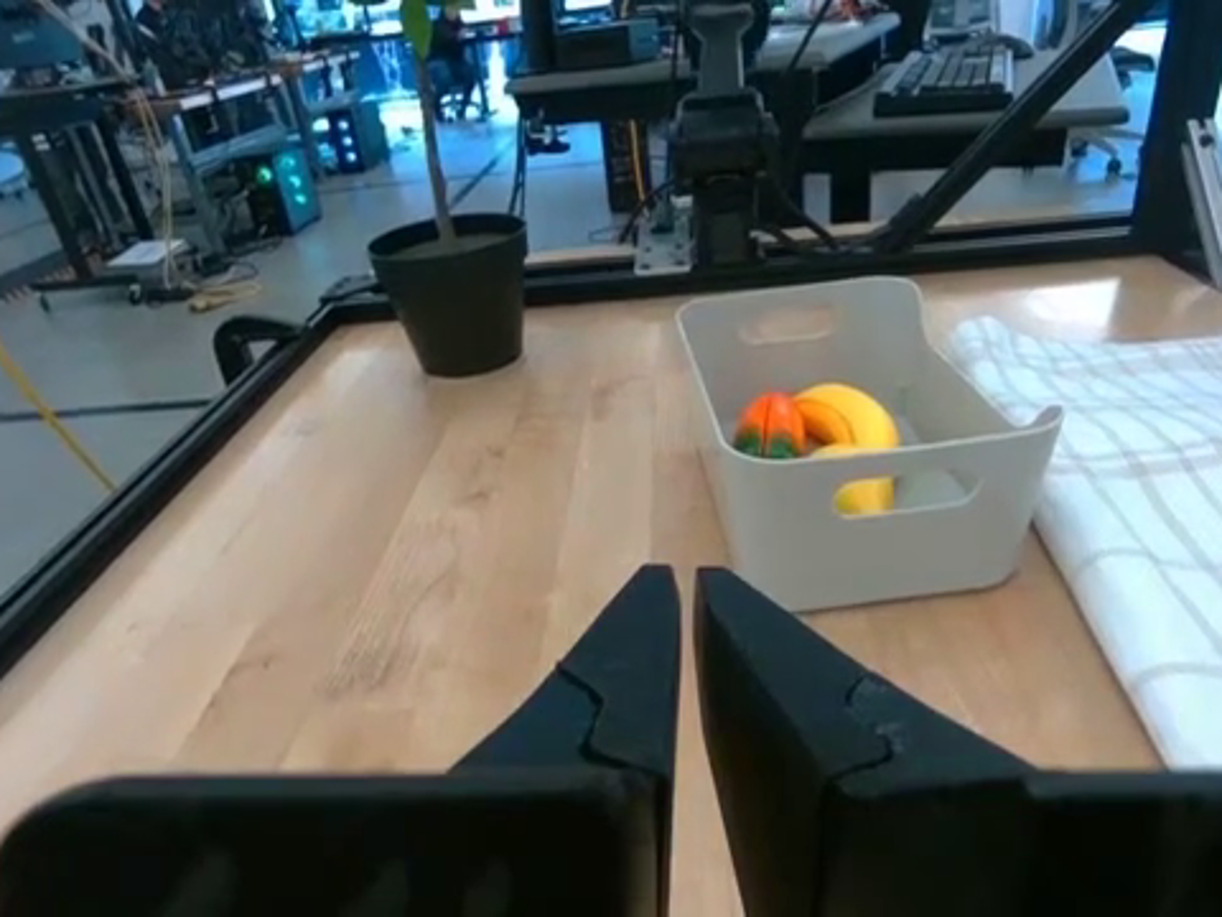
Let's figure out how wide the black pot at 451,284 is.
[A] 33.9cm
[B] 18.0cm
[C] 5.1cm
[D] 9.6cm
D
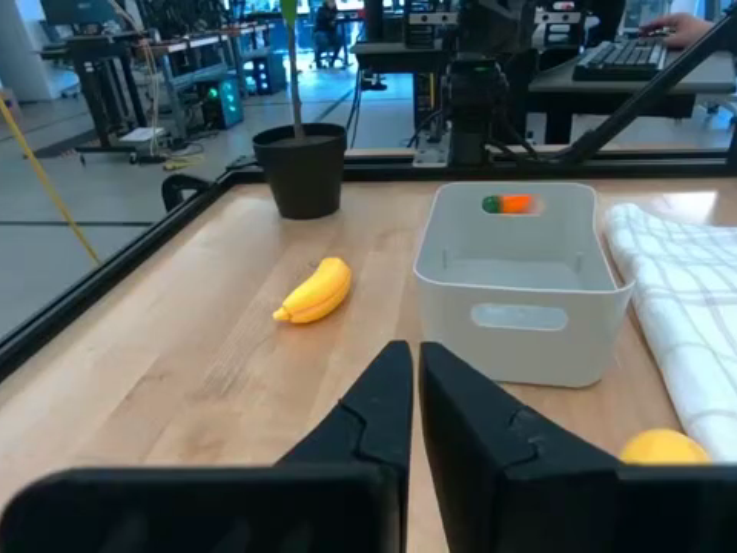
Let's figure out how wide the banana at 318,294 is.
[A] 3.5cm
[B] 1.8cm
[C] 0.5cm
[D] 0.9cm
A
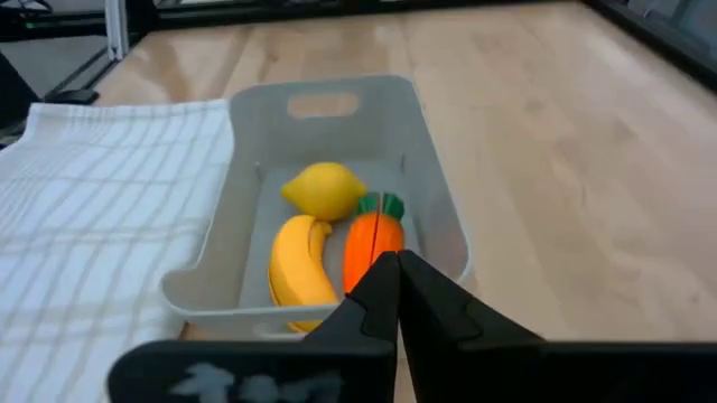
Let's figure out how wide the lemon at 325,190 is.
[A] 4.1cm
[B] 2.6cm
A
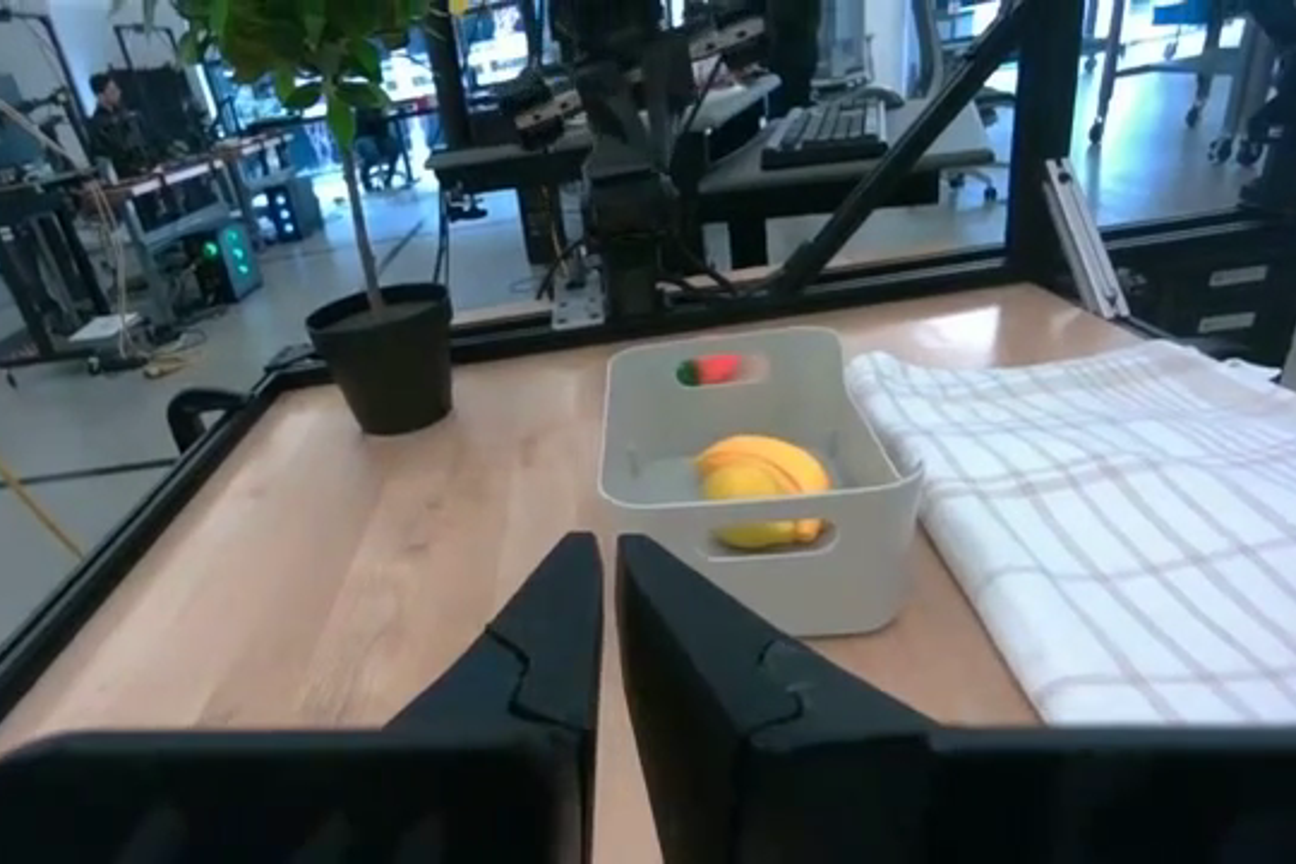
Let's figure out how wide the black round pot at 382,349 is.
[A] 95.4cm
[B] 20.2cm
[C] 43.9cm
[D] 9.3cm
D
